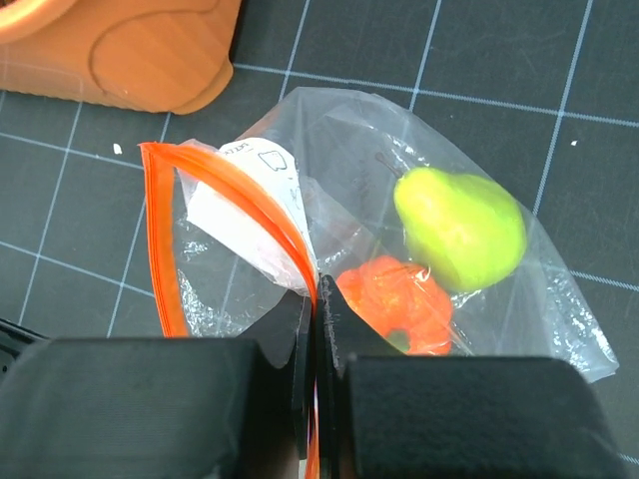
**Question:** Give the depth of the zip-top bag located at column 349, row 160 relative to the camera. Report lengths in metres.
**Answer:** 0.346 metres

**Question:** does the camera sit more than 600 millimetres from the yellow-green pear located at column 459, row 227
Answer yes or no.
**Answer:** no

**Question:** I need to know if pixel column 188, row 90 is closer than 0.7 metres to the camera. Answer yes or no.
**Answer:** yes

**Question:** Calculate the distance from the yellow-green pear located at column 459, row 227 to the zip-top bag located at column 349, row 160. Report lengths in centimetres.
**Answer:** 12.6 centimetres

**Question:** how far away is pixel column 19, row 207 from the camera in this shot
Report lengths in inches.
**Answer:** 15.4 inches

